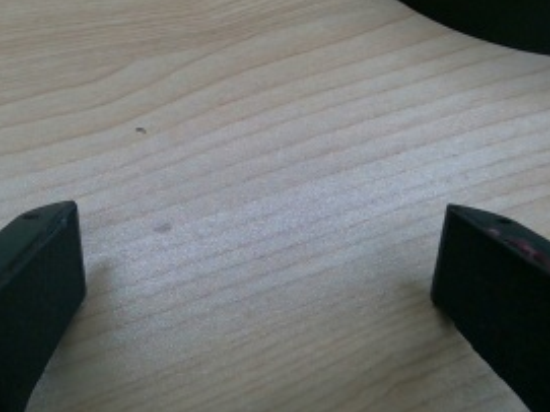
(1) Estimate the true distance between the surface at x=437, y=139 and the surface at x=291, y=193.
Solution: 0.048m.
(2) Depth of the surface at x=157, y=104 from the viewer?
Solution: 0.128m.
(3) ok so the surface at x=291, y=193 and the surface at x=37, y=291, which one is further away from the camera in this shot
Solution: The surface at x=291, y=193.
